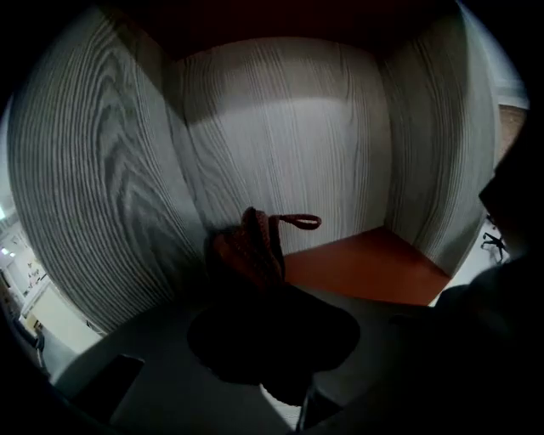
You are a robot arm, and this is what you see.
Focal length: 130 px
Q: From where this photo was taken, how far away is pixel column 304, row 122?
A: 11.0 cm
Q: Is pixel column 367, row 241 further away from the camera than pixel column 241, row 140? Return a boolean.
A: True
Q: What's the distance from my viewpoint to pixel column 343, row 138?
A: 11.8 cm
